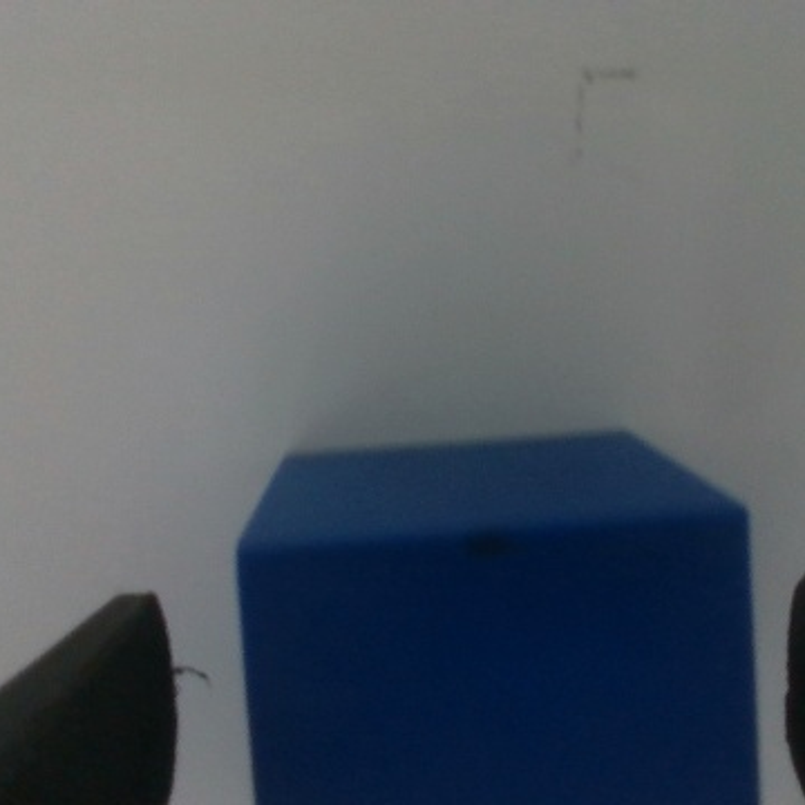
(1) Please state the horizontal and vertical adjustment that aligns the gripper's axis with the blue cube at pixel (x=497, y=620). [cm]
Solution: 0.1 left, 1.2 up
